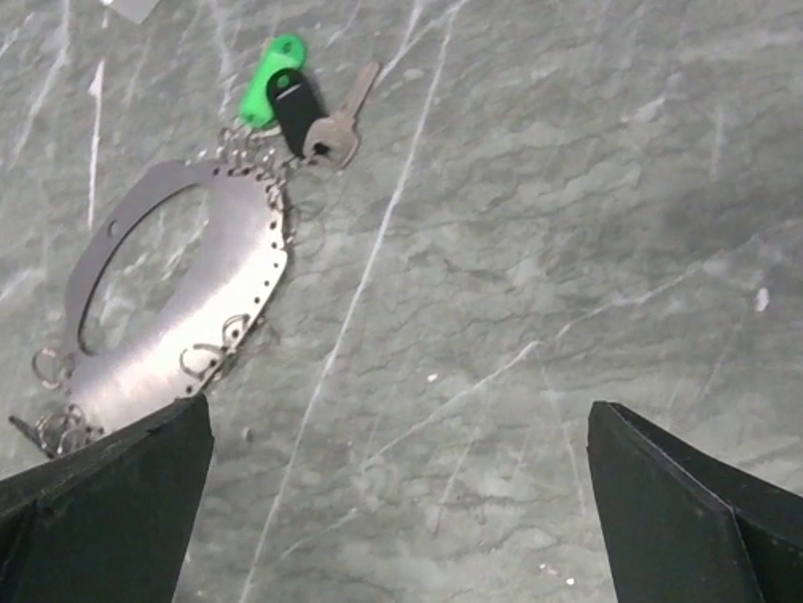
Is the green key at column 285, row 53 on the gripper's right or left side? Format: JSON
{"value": "left"}
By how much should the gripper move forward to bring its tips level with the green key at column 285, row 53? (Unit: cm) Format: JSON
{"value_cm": 23.7}
